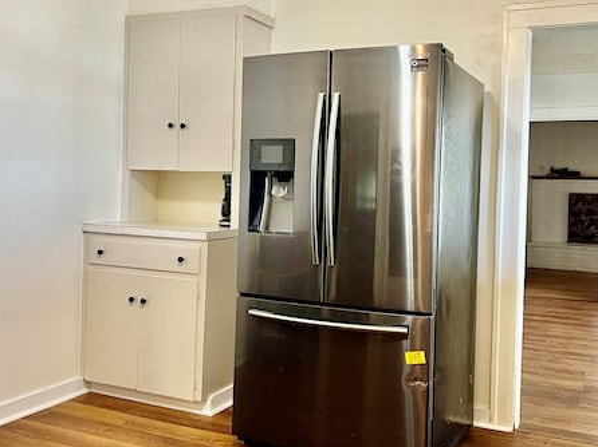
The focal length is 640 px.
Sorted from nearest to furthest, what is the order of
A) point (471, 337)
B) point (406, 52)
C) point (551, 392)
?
1. point (406, 52)
2. point (471, 337)
3. point (551, 392)

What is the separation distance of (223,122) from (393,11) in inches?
42.3

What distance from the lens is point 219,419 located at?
10.6 ft

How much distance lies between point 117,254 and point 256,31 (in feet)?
4.68

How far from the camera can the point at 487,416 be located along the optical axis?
314 centimetres

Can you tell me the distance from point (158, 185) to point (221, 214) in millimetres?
594

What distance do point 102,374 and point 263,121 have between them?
1.71m

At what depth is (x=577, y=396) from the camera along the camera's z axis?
365 cm

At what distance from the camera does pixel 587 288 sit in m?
7.87

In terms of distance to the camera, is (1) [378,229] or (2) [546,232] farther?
(2) [546,232]

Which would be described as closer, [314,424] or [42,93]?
[314,424]

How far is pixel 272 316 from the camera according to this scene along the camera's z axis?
2.70m

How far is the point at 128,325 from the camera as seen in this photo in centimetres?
341

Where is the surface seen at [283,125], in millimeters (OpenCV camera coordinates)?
(-65, -418, 2697)

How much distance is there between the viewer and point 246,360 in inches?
111

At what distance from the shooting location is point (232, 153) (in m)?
3.42

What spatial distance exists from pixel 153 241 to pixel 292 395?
1137 millimetres

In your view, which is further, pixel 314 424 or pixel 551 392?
pixel 551 392

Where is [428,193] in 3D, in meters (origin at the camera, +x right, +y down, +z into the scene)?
(0.49, -0.12, 2.42)

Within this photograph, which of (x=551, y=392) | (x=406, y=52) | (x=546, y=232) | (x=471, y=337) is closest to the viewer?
(x=406, y=52)

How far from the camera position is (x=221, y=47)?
3.44 meters

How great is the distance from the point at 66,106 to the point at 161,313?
120 cm

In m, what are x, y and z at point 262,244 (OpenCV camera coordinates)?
(-0.16, 0.09, 2.74)
